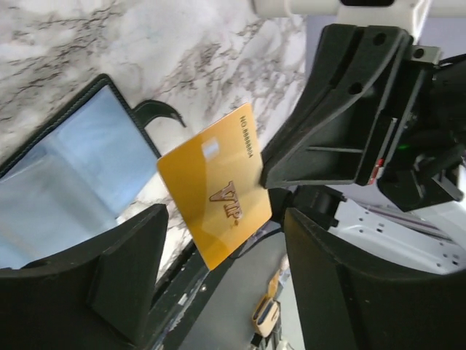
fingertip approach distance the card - 7 mm
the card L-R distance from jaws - 5 mm left
